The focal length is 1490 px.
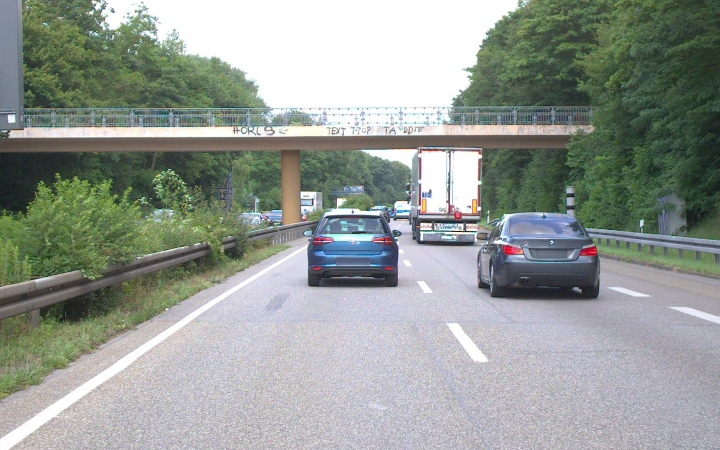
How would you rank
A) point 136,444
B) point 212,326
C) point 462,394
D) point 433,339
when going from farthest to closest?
point 212,326 > point 433,339 > point 462,394 > point 136,444

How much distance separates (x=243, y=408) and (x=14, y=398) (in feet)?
6.07

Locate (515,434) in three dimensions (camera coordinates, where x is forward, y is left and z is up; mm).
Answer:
(10115, -1058, -1414)

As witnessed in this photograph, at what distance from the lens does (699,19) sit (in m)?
43.6

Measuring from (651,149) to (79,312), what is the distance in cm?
4300

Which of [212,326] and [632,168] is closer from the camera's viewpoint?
[212,326]

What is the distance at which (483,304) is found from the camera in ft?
77.7

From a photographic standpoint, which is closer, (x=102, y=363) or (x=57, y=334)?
(x=102, y=363)

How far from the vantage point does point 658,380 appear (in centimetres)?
1353

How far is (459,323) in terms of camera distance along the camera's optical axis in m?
19.7

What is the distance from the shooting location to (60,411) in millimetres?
11004

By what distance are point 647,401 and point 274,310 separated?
10496 mm

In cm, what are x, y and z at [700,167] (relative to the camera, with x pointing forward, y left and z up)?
(5035, -1152, 194)

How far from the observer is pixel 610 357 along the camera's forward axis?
15615 mm

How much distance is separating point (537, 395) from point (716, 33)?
3349 centimetres

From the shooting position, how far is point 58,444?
9.52m

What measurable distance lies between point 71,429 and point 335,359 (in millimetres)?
5201

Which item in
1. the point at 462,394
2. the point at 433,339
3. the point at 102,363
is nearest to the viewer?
the point at 462,394

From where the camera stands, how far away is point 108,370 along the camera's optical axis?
45.3ft

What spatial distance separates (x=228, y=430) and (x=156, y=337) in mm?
7387

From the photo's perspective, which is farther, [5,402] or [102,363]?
[102,363]

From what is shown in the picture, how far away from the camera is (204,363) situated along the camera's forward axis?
47.6ft

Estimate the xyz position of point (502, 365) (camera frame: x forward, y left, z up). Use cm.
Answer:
(1450, -138, -136)
